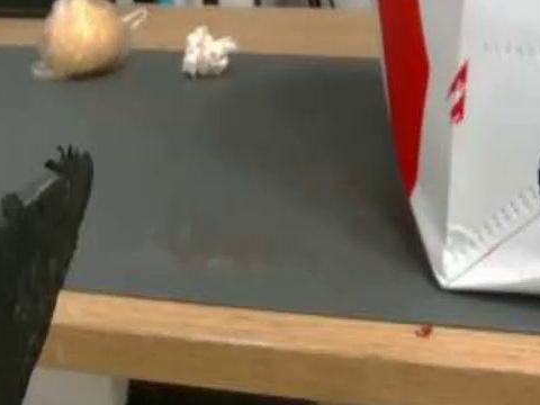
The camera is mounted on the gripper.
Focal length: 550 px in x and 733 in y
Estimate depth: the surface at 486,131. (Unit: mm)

253 mm

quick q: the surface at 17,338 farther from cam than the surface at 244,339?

no

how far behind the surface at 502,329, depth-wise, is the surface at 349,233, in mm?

69 mm

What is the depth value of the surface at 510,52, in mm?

241 mm

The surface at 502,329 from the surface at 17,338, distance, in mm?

227 mm

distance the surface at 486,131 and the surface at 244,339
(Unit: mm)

136 mm

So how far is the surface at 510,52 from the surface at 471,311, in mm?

95 mm

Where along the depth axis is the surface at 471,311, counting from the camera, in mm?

270 mm

